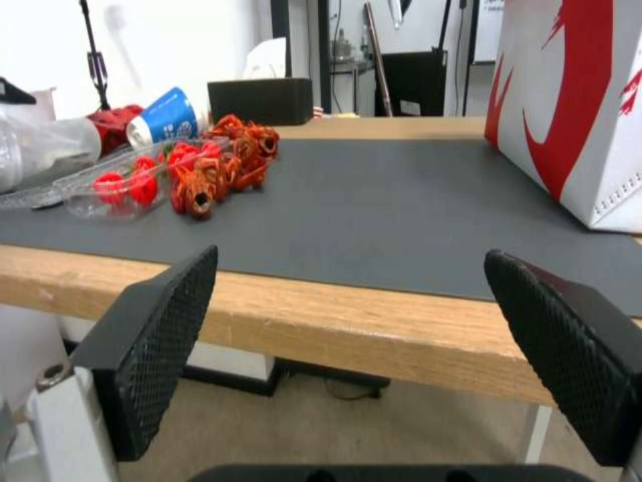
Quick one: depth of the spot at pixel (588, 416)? About 2.9 inches.
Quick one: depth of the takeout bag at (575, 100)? About 10.3 inches.
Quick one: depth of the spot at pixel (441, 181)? About 14.4 inches.
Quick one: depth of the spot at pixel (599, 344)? About 2.8 inches.
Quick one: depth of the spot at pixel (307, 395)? About 46.5 inches.
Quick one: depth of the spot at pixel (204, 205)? About 12.2 inches.
